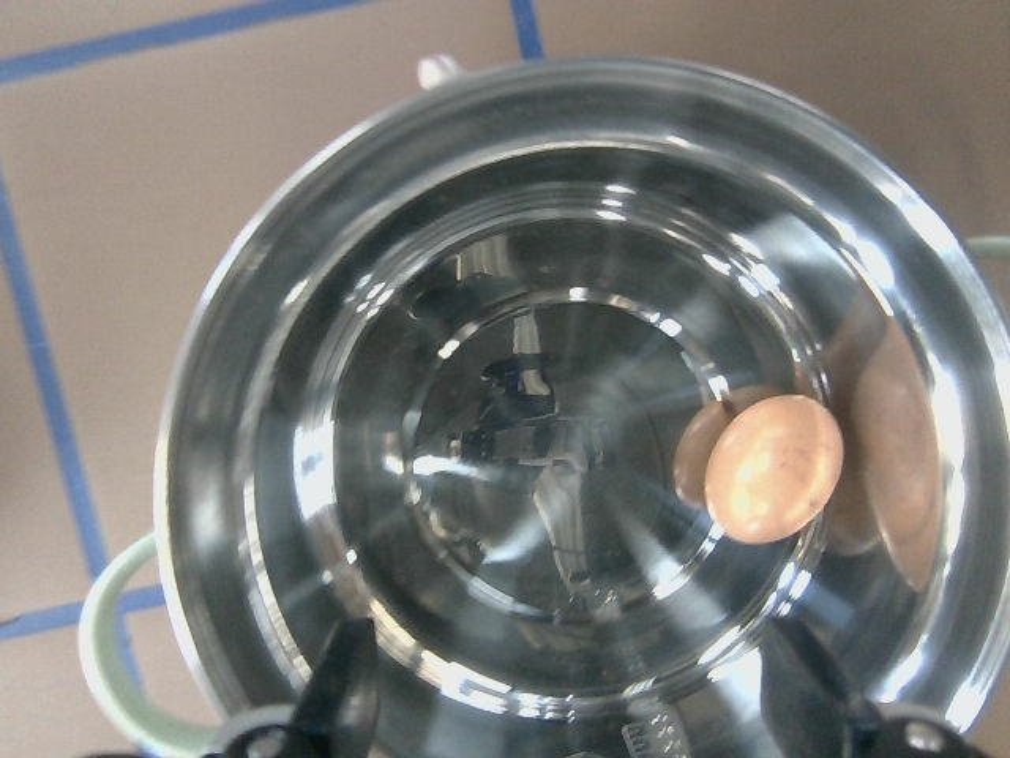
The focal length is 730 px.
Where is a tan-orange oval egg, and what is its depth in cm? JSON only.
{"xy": [774, 472], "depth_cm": 26.9}
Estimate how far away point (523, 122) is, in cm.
20.0
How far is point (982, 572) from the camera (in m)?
0.209
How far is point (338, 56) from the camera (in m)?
0.307
